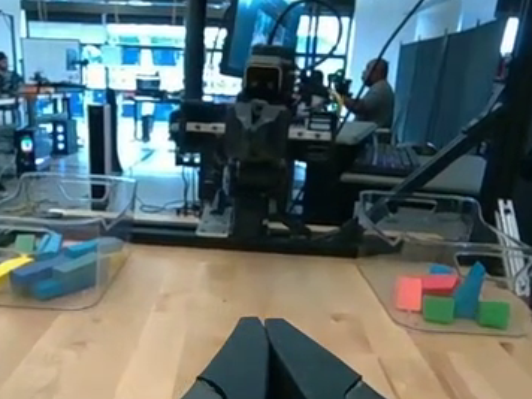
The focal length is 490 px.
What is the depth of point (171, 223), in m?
0.822
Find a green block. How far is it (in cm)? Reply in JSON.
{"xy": [438, 305], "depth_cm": 53.2}
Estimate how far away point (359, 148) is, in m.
1.130
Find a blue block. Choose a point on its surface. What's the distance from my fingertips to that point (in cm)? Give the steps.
Where the fingertips would meet: pixel (259, 350), depth ≈ 11.0 cm
Blue block: pixel (468, 290), depth ≈ 52.5 cm
Ahead = object depth - fingertip depth = 52.5 - 11.0 = 41.5 cm
Right of the fingertips ≈ 26.6 cm
Down from the fingertips ≈ 0.8 cm
Distance = √(ahead² + right² + down²) = √(41.5² + 26.6² + 0.8²) = 49.3 cm
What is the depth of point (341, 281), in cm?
65.3
